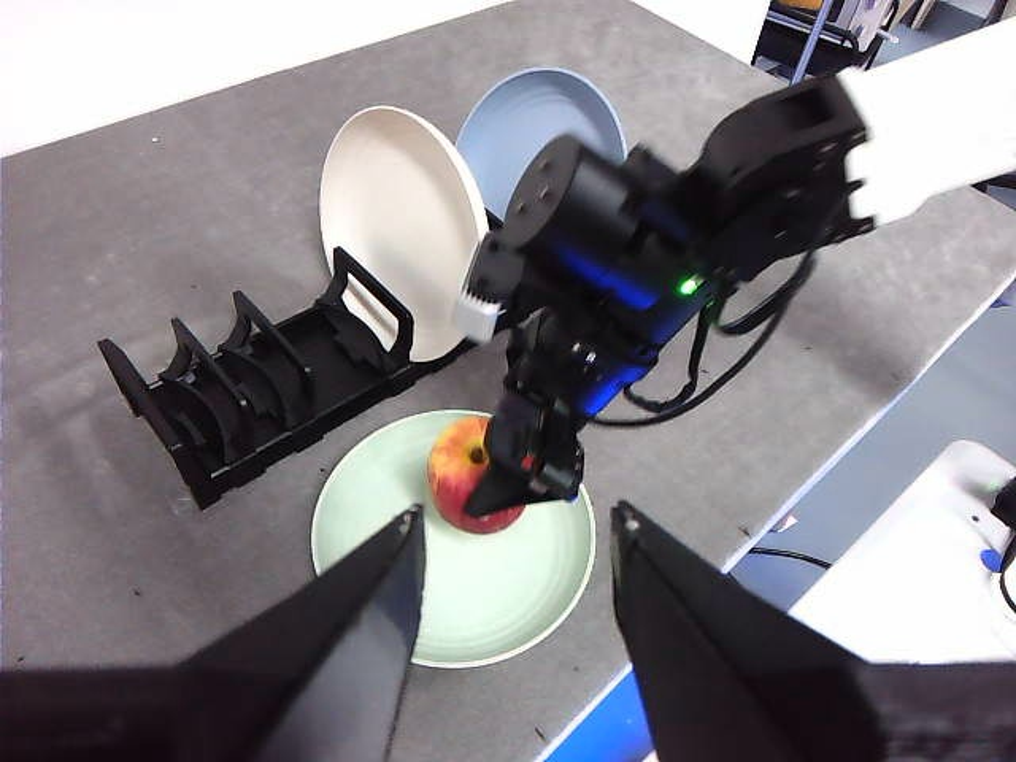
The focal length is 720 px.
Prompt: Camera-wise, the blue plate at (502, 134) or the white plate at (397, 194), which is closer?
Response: white plate

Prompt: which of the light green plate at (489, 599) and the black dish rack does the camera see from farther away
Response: black dish rack

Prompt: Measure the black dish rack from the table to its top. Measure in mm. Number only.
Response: 81

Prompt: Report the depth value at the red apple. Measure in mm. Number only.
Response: 488

